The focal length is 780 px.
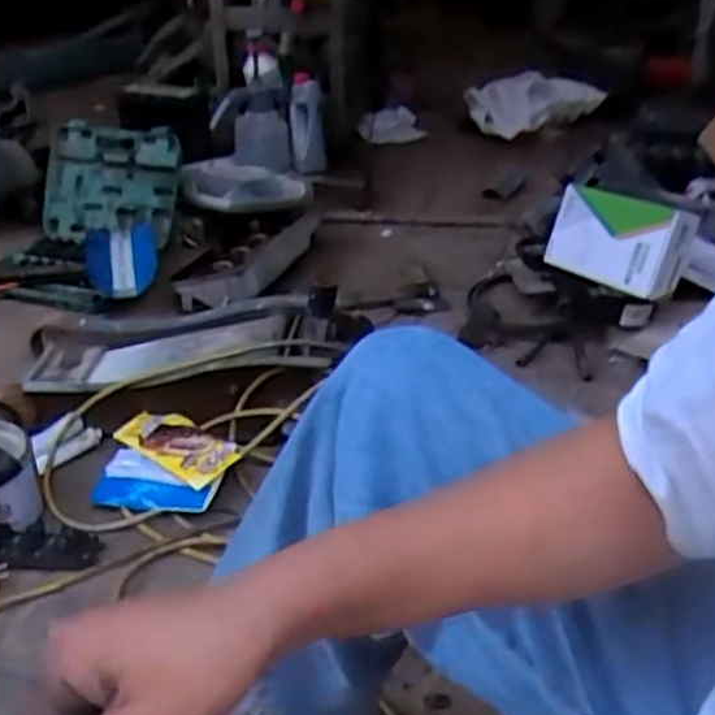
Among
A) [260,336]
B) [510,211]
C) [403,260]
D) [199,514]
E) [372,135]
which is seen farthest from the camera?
[372,135]

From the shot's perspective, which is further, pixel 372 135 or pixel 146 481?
pixel 372 135

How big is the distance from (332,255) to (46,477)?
751mm

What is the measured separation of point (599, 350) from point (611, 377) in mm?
57

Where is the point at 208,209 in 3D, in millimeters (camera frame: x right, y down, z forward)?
(-318, -316, 1669)

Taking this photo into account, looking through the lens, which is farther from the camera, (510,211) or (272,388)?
(510,211)

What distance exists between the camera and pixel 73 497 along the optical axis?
3.697 ft

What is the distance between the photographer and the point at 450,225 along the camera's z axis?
5.924 feet

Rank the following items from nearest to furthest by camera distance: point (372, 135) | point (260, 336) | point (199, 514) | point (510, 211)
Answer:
point (199, 514), point (260, 336), point (510, 211), point (372, 135)

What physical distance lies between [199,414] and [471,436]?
0.711 meters

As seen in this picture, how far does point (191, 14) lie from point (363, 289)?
64.28 inches

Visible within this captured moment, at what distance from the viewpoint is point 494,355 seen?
53.56 inches

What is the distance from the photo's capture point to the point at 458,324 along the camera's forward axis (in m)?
1.495

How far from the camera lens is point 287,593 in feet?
1.073

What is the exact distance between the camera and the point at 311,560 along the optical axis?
1.116 feet

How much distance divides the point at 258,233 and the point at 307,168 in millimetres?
310

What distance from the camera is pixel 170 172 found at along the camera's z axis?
68.38 inches

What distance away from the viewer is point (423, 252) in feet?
5.546

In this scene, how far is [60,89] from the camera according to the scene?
258.8cm

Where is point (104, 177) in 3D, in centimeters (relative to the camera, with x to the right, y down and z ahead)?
(-55.9, -39.9, 173.3)

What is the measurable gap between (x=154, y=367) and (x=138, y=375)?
0.081ft

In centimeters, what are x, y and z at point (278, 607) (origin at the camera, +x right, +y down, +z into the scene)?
(-3.2, 10.3, 32.3)

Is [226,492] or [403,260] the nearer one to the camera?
[226,492]
